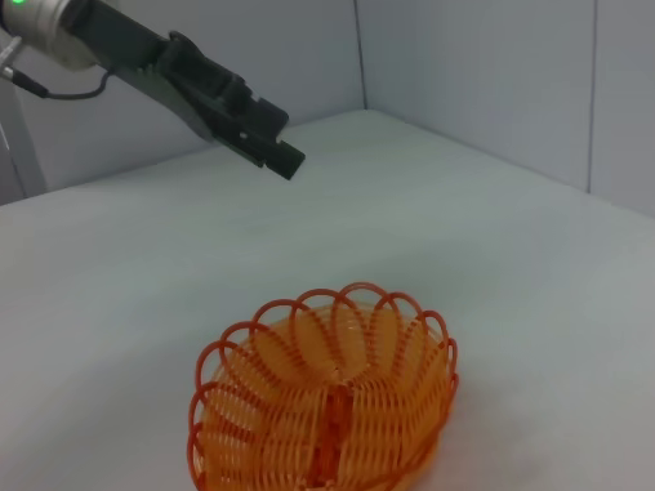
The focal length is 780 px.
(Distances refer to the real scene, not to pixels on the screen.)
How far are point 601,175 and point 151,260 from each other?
1.206 feet

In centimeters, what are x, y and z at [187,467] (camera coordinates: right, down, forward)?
(-7.3, 11.5, 40.4)

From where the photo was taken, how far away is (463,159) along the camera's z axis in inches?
29.51

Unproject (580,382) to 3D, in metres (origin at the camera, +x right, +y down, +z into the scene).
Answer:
(0.137, 0.074, 0.422)

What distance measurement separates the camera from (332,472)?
1.202ft

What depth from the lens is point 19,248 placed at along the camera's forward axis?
2.314 feet

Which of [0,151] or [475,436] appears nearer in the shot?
[475,436]

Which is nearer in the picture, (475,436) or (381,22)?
(475,436)

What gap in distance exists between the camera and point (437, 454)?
38.6 centimetres

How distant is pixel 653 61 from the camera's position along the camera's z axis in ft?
1.78

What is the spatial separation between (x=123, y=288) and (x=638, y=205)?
1.303 feet

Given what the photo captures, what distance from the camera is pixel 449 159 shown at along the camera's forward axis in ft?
2.48

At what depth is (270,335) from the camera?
43.5cm

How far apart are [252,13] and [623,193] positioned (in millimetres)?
476

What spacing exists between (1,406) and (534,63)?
480 mm

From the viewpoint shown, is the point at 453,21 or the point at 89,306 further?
the point at 453,21

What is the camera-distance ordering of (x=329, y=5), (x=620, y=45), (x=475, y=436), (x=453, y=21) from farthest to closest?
(x=329, y=5) > (x=453, y=21) > (x=620, y=45) > (x=475, y=436)

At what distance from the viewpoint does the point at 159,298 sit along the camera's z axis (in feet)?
1.90

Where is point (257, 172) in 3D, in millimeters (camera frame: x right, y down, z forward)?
(-72, -75, 800)

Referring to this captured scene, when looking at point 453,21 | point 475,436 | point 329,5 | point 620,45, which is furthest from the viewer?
point 329,5

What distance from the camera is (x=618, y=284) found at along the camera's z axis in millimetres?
506

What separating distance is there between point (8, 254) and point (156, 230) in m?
0.13

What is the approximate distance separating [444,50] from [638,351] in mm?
422
